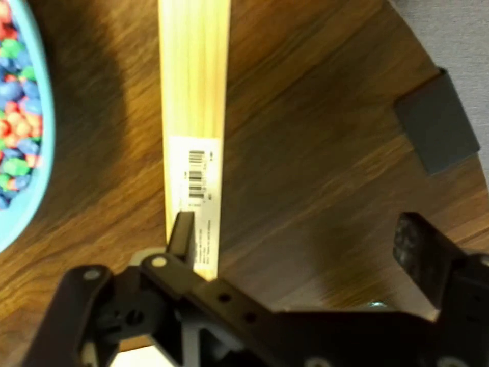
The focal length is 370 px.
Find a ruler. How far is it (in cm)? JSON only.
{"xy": [194, 19], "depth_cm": 16.1}
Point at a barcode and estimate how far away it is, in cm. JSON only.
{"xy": [197, 154], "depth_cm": 19.3}
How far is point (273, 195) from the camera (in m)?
0.214
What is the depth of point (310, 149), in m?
0.198
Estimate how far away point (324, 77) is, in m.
0.178
